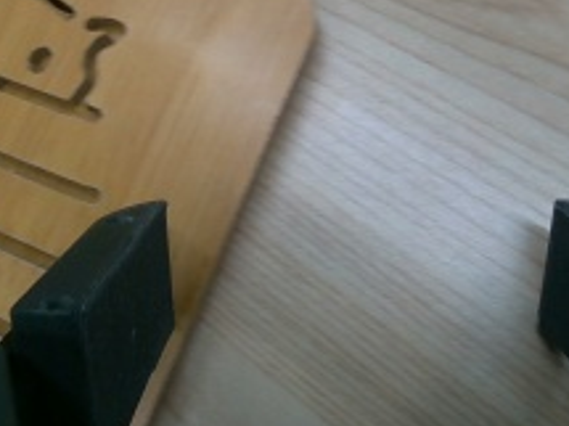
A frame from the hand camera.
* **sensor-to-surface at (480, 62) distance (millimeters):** 115
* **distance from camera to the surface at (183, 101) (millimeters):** 116
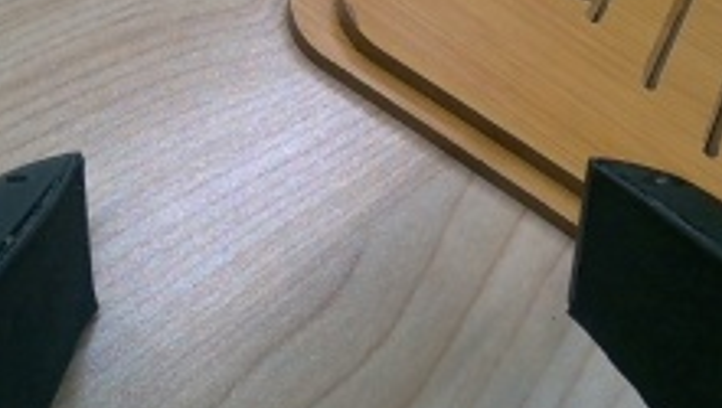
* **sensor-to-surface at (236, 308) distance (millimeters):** 107
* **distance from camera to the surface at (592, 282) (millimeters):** 97
